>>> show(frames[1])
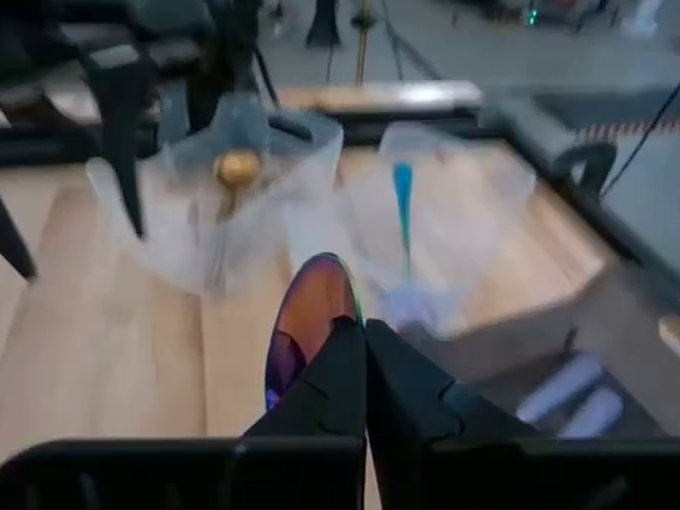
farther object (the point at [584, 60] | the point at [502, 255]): the point at [584, 60]
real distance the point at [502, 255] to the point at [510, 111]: 27.9 cm
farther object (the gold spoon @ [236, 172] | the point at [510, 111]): the point at [510, 111]
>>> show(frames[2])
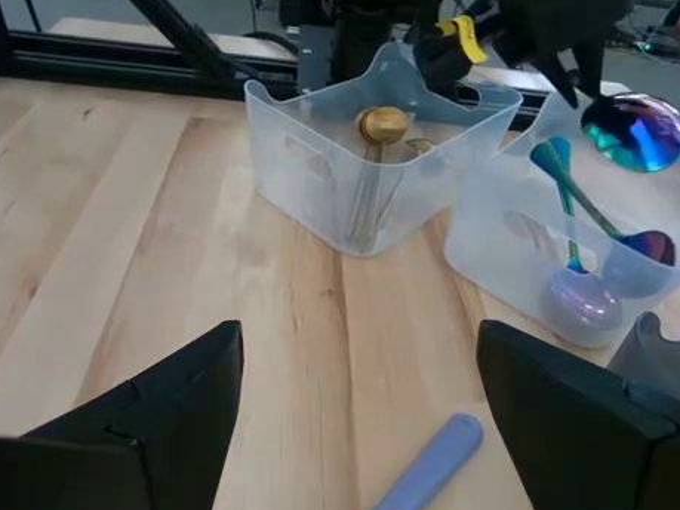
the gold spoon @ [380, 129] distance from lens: 43.0 cm
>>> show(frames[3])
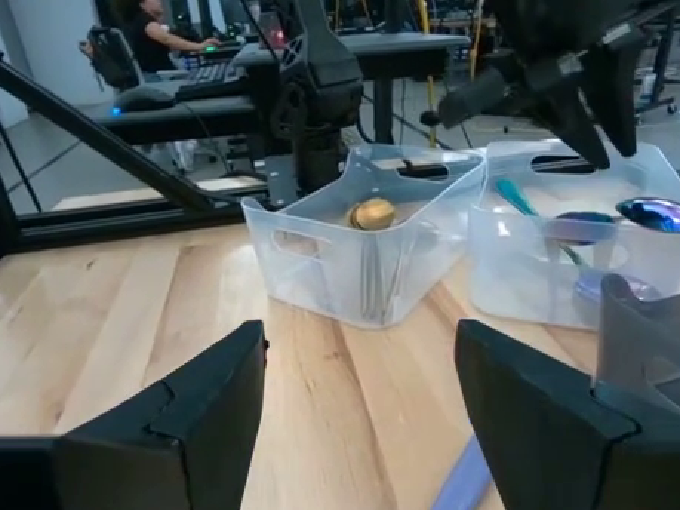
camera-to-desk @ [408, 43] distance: 91.1 cm
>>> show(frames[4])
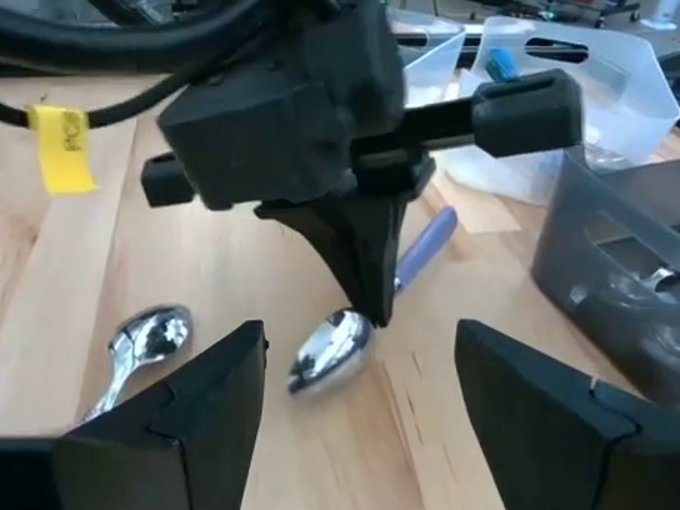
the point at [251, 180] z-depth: 13.9 cm
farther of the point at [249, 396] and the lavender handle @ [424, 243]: the lavender handle @ [424, 243]
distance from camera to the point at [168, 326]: 24.0 cm
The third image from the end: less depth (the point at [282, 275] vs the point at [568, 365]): the point at [568, 365]
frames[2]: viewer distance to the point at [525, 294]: 30.8 cm
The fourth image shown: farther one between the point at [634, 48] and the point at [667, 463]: the point at [634, 48]
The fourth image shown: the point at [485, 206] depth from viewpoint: 35.5 cm
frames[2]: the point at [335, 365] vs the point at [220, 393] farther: the point at [335, 365]
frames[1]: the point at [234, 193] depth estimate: 48.6 cm
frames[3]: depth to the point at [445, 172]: 49.9 cm
